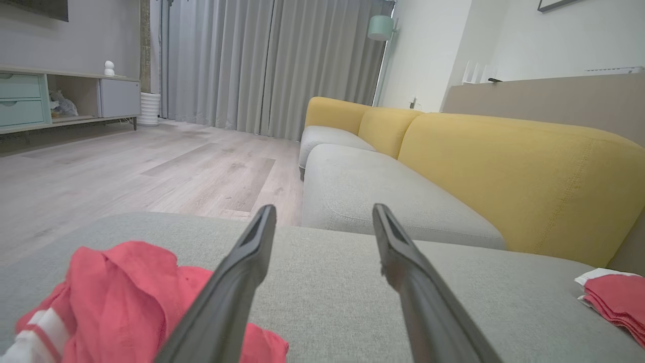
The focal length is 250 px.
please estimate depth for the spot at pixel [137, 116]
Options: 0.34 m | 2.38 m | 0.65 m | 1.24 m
2.38 m

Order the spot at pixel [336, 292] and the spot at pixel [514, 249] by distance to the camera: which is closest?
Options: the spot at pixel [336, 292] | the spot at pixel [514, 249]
the spot at pixel [336, 292]

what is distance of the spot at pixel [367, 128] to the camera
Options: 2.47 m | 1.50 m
2.47 m

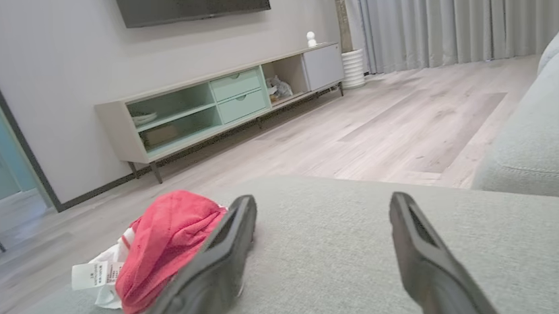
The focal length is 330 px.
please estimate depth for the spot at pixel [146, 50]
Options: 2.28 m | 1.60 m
2.28 m

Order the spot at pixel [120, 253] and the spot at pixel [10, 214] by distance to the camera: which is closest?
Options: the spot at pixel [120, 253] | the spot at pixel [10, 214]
the spot at pixel [120, 253]

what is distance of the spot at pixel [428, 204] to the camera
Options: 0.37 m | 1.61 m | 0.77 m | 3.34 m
0.37 m

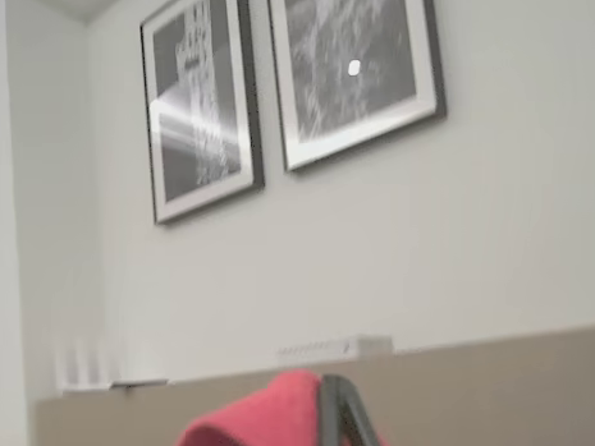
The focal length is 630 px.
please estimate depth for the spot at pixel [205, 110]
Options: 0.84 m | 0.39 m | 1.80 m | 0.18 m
1.80 m

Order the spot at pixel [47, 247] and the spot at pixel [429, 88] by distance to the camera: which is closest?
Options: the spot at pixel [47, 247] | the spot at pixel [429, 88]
the spot at pixel [429, 88]

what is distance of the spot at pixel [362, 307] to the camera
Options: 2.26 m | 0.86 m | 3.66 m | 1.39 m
1.39 m

